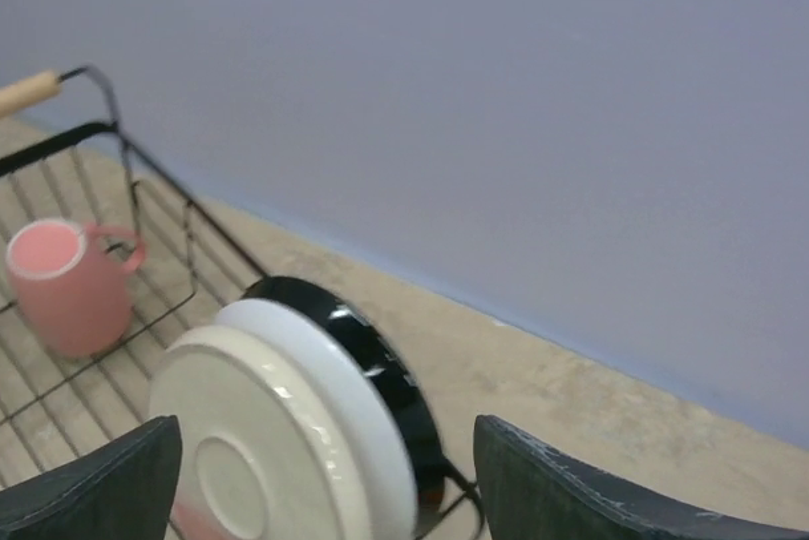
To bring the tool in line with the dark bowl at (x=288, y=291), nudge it left.
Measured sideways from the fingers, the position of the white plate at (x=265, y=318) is 3.9 centimeters left.
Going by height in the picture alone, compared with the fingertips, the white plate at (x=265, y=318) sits higher.
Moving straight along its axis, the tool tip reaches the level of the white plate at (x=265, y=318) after 16.5 centimeters.
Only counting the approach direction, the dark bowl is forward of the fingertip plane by 17.9 centimeters.
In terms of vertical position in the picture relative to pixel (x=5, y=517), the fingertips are further up.
